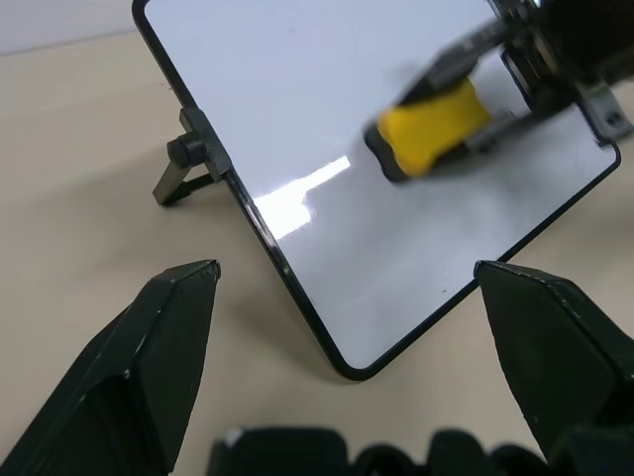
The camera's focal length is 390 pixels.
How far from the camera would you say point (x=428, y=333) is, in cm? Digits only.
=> 19.2
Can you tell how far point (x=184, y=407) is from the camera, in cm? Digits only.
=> 7.8
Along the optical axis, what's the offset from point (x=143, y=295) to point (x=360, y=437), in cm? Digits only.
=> 8.5
